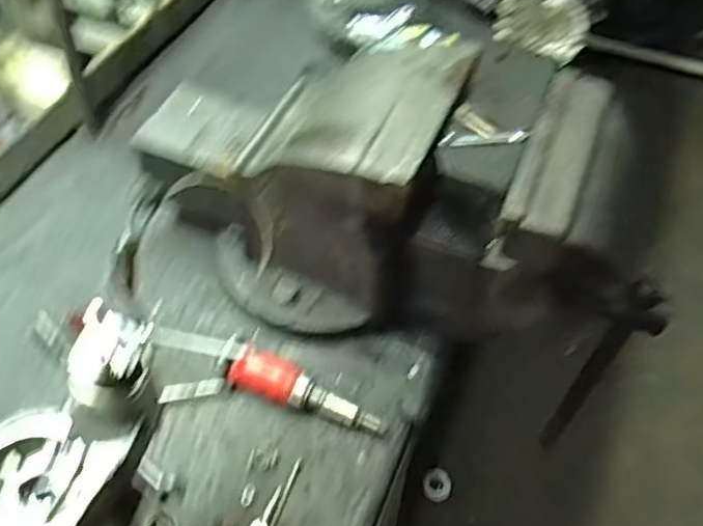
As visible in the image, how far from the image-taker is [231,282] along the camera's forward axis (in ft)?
2.51

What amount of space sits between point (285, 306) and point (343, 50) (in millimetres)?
509

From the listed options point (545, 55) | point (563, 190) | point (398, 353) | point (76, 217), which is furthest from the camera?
point (545, 55)

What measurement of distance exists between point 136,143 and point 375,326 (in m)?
0.33

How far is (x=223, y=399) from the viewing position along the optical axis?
0.71m

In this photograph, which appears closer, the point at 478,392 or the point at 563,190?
the point at 563,190

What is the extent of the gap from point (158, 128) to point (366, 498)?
0.45m

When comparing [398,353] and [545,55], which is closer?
[398,353]

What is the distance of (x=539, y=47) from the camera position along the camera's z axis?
1.14 metres

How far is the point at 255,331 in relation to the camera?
750mm

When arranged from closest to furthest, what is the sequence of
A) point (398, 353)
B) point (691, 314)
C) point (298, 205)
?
point (298, 205)
point (398, 353)
point (691, 314)

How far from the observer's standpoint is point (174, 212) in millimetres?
818

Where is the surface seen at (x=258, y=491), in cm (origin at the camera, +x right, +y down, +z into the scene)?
(-9.1, 22.3, 64.3)

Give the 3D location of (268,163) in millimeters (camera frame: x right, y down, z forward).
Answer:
(-79, -94, 623)

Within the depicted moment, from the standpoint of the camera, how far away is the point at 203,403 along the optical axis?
27.86 inches

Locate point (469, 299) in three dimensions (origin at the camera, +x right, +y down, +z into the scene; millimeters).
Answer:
(129, 40, 729)

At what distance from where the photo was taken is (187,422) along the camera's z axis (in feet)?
2.24

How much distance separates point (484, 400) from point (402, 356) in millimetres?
927

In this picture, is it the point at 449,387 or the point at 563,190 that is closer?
the point at 563,190

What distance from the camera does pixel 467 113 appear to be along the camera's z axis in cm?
102.1

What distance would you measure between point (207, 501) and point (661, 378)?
4.931 ft

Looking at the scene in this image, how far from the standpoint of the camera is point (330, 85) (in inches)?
27.43

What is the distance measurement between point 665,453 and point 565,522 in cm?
37.7
